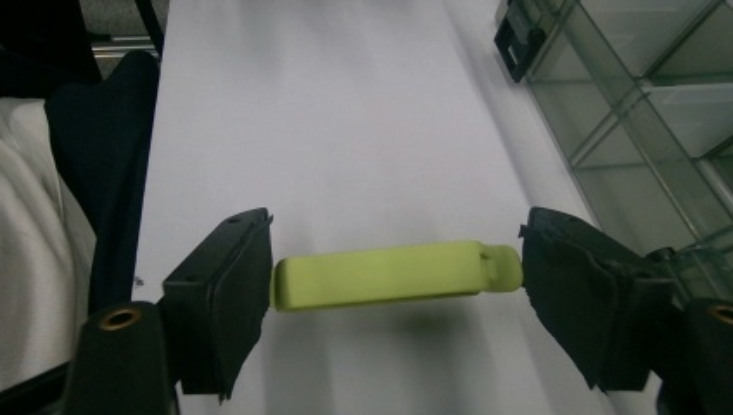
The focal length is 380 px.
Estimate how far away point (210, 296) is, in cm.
6.1
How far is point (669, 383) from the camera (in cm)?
6.0
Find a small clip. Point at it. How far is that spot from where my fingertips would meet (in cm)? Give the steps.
Where the fingertips would meet: at (395, 229), depth ~ 11.2 cm
Small clip: at (389, 275), depth ~ 8.1 cm
Forward = object depth - fingertip depth = 8.1 - 11.2 = -3.1 cm
Right of the fingertips ~ -0.4 cm
Down from the fingertips ~ 0.8 cm
Distance = sqrt(forward**2 + right**2 + down**2) = sqrt((-3.1)**2 + (-0.4)**2 + 0.8**2) = 3.2 cm
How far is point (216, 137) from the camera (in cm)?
14.3
